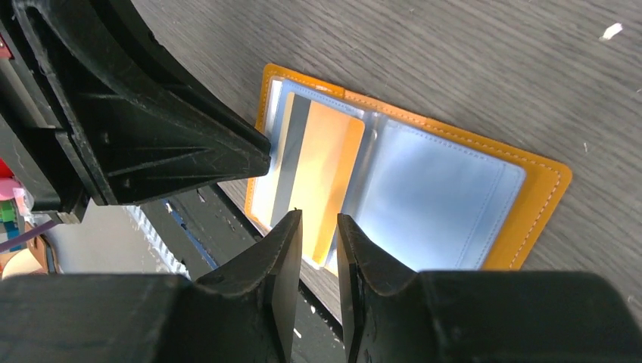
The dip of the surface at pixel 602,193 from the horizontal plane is 0°.
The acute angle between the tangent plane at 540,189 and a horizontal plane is 7°.
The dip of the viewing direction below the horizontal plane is 51°.
